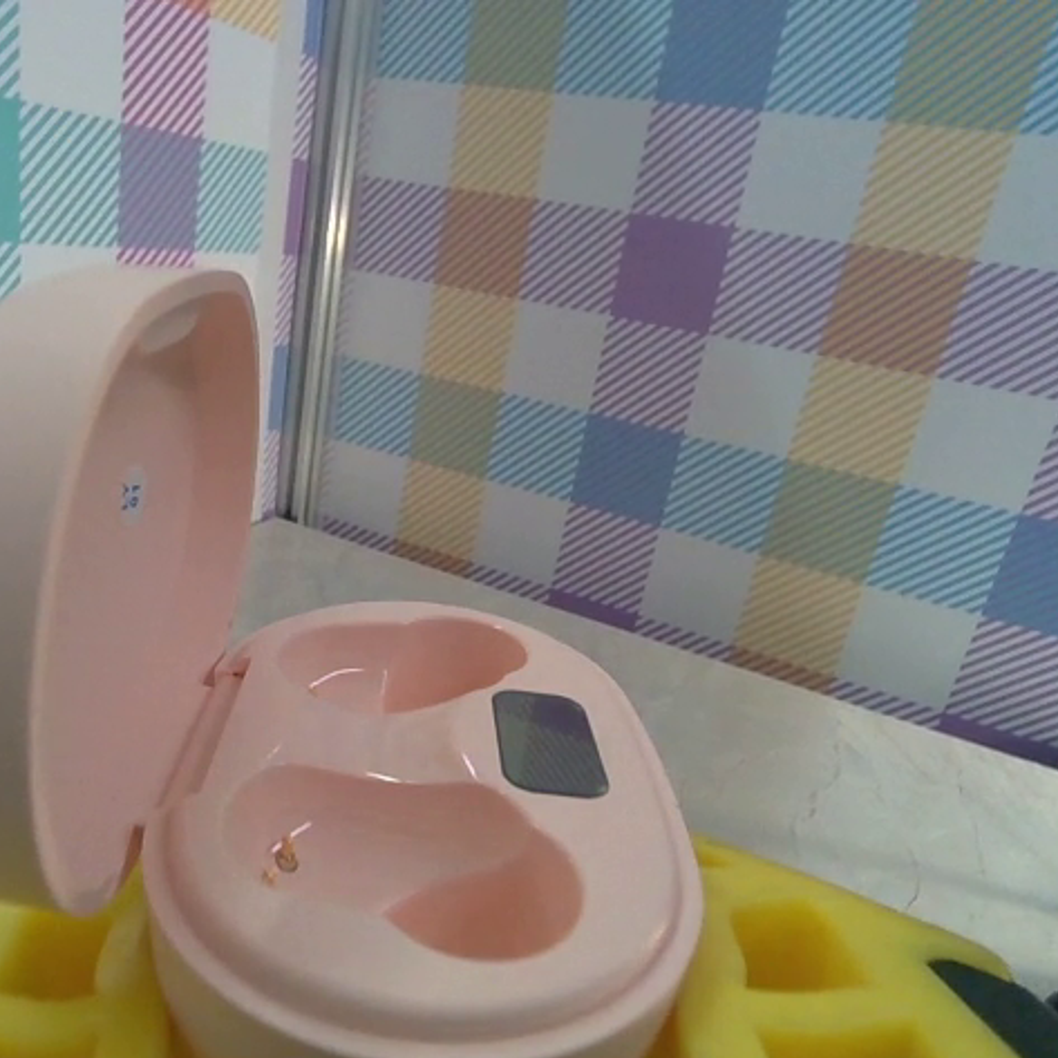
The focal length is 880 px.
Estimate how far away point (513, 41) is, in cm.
76.1
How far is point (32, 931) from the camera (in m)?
0.07
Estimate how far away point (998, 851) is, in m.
0.53
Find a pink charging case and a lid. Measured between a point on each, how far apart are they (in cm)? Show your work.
Pink charging case: at (397, 817), depth ~ 6.7 cm
Lid: at (74, 390), depth ~ 5.1 cm
Offset across the image ~ 3.5 cm
Depth offset = 6.7 - 5.1 = 1.6 cm
Distance = sqrt(offset across the image**2 + depth offset**2) = sqrt(3.5**2 + 1.6**2) = 3.8 cm
